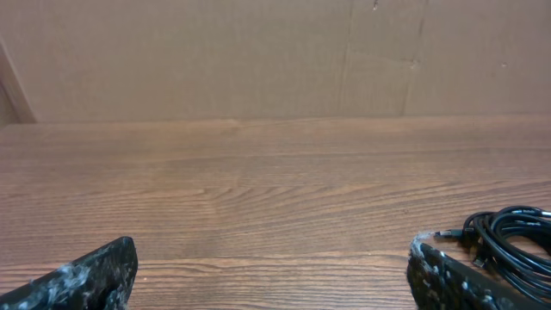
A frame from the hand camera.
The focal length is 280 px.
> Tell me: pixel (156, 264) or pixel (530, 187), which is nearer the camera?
Pixel (156, 264)
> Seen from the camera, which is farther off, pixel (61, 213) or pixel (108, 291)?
Pixel (61, 213)
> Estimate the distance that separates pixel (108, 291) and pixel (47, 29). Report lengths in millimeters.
643 mm
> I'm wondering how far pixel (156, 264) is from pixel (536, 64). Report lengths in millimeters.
801 mm
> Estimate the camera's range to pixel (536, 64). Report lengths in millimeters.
587 mm
